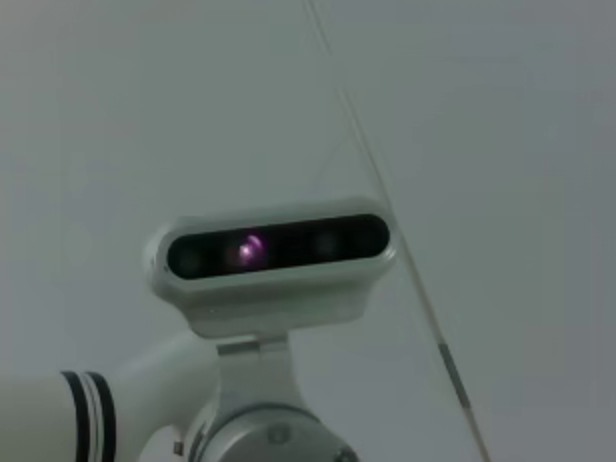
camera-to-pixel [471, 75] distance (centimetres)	78.0
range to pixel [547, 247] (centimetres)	78.7
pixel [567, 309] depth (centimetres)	78.9
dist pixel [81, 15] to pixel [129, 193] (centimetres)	11.6
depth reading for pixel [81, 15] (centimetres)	76.6
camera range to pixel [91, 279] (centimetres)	77.2
